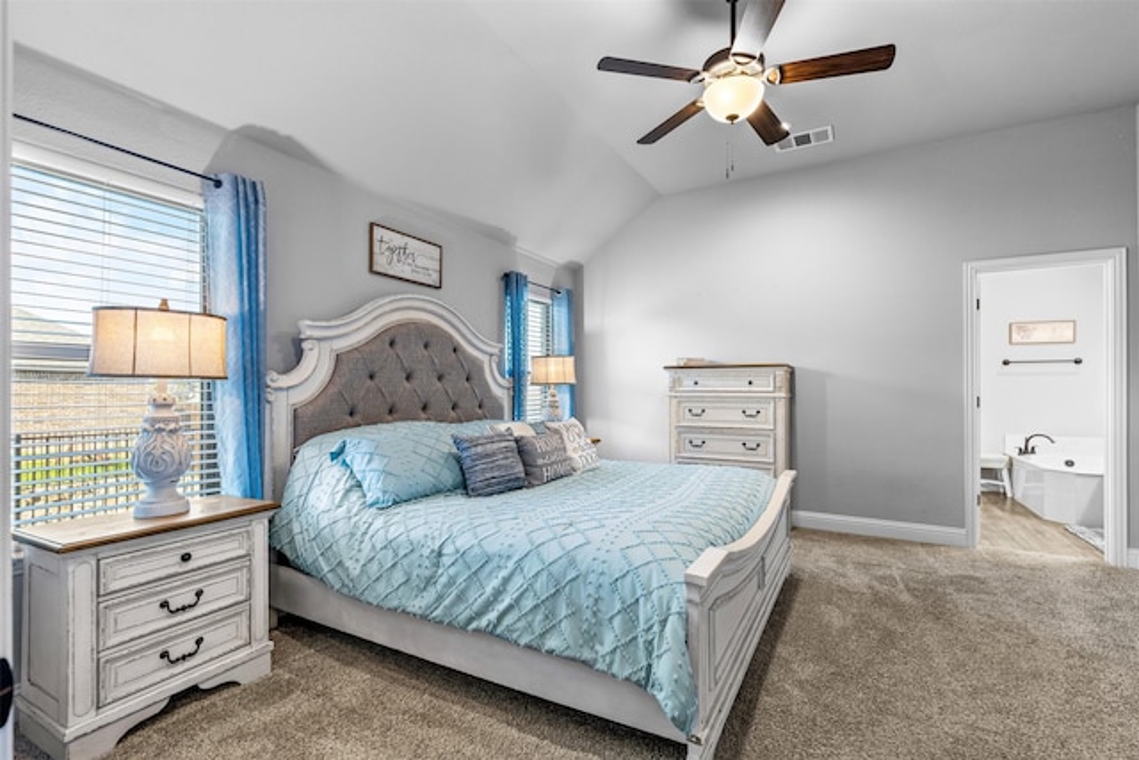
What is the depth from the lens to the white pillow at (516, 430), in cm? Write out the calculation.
Opposite edges: (490, 427), (535, 430)
Actual span across the view ~ 25.5 cm
Span in pixels = sqrt((535 - 490)**2 + (430 - 427)**2) = 45 px
Focal length ~ 540 px
Distance from the camera = focal length * actual span / span in pixels = 540 * 25.5 / 45 = 306.0 cm
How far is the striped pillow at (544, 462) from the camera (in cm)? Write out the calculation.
Opposite edges: (536, 433), (550, 482)
Actual span across the view ~ 26.6 cm
Span in pixels = sqrt((550 - 536)**2 + (482 - 433)**2) = 51 px
Distance from the camera = focal length * actual span / span in pixels = 540 * 26.6 / 51 = 281.6 cm
